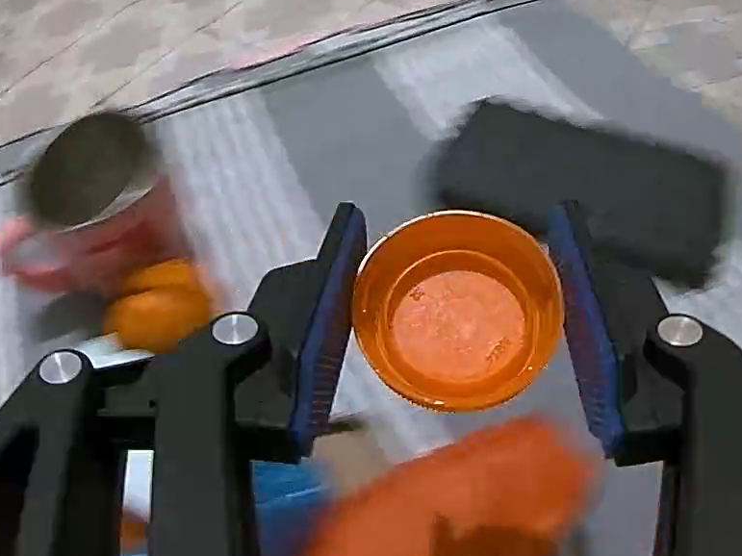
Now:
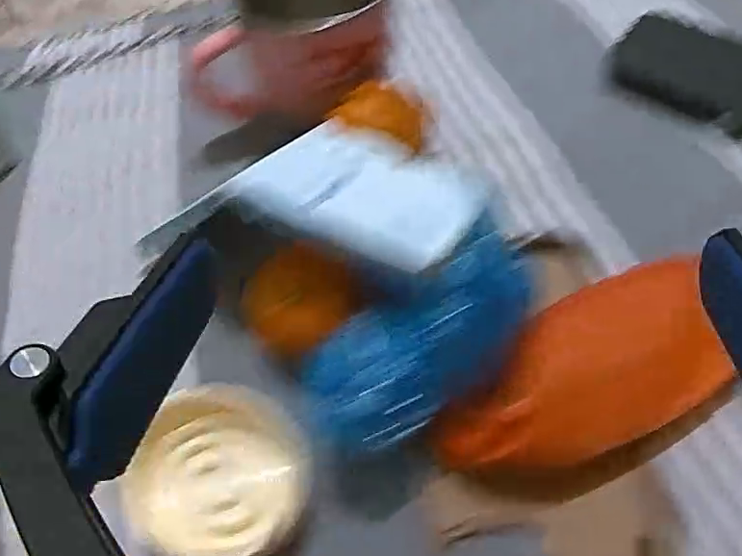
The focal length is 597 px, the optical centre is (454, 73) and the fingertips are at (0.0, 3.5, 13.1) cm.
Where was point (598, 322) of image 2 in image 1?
[388, 521]
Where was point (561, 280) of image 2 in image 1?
[360, 465]
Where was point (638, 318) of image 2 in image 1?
[433, 513]
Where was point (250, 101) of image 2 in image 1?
[57, 280]
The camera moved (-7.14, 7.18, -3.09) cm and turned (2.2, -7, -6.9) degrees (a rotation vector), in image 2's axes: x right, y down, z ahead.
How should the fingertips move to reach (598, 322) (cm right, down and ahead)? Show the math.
Match in image 1: (388, 521)
Lens distortion: too large to triangulate
Depth by eye ≈ 18.1 cm
Right of the camera ≈ 4.8 cm
Down from the camera ≈ 8.3 cm
Offset = (right, down, depth) - fingertips = (4.8, 8.3, 18.1) - (0.0, 3.5, 13.1) = (4.8, 4.8, 5.0) cm
Between the fingers? no
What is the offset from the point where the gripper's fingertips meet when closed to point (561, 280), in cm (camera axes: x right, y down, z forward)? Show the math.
Match in image 1: (360, 465)
Lens distortion: too large to triangulate
Depth by eye ≈ 22.2 cm
Right of the camera ≈ 4.2 cm
Down from the camera ≈ 8.2 cm
Offset = (right, down, depth) - fingertips = (4.2, 8.2, 22.2) - (0.0, 3.5, 13.1) = (4.2, 4.7, 9.1) cm
Between the fingers? no
